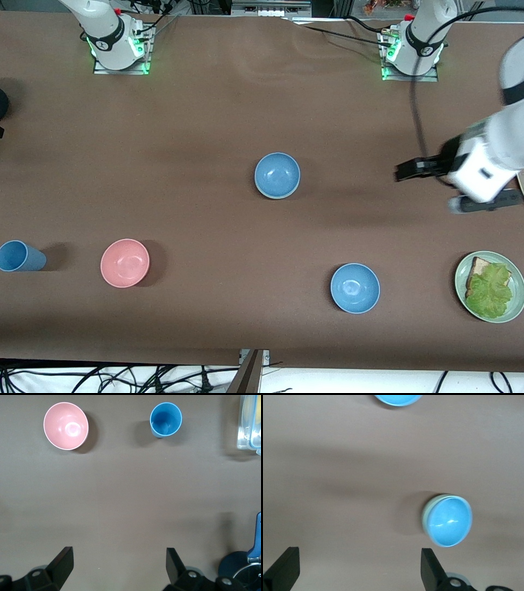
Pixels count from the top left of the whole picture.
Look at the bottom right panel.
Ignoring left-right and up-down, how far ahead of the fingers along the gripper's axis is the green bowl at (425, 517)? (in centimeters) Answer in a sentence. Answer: Along the tool axis, the green bowl at (425, 517) sits beyond the tool tip by 39.5cm.
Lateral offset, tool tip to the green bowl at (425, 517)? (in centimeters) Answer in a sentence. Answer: In the left-right direction, the green bowl at (425, 517) is displaced from the claw by 15.0cm to the right.
